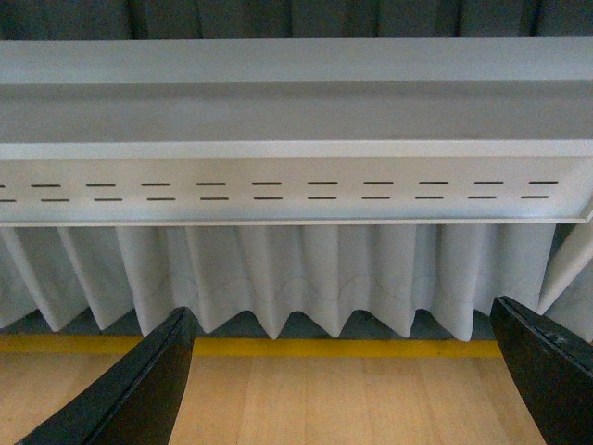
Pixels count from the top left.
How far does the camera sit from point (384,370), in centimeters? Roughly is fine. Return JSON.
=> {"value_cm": 75}
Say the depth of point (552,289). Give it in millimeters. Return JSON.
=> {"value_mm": 692}
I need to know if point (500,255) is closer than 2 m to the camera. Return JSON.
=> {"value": true}
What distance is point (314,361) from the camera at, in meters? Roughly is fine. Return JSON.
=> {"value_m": 0.76}
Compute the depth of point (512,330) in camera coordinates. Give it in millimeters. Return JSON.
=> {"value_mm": 90}
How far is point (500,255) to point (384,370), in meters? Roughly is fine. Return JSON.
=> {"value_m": 0.32}
